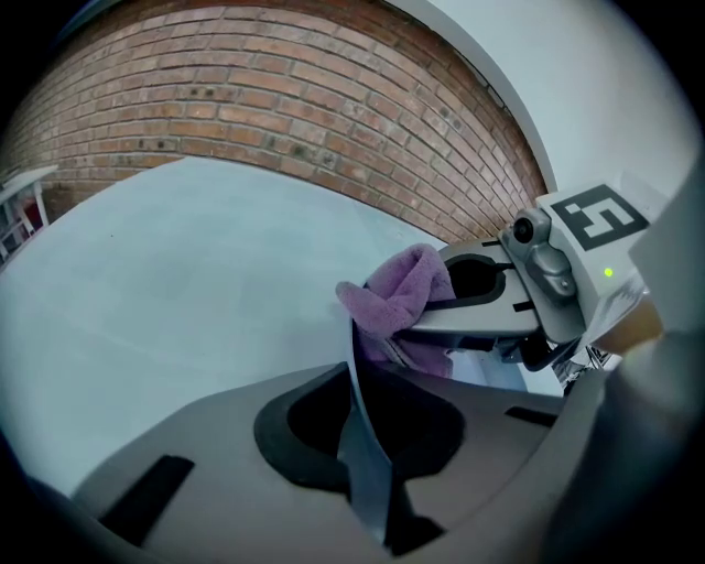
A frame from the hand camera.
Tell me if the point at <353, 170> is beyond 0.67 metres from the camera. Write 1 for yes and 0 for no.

0

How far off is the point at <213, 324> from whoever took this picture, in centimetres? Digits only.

9.8

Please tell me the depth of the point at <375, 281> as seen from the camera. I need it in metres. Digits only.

0.118

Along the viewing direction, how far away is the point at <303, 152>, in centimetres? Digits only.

42.4

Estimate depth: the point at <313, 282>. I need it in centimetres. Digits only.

17.6

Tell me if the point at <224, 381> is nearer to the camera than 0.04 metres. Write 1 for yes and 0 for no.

0

